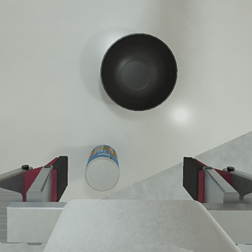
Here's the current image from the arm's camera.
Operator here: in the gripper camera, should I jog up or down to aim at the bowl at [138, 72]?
Up, in its own frame.
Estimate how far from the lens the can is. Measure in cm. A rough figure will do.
Estimated at 41 cm.
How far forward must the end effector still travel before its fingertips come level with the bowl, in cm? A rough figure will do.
About 35 cm along the axis.
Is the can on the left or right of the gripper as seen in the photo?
Easy: left.
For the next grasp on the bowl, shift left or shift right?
right
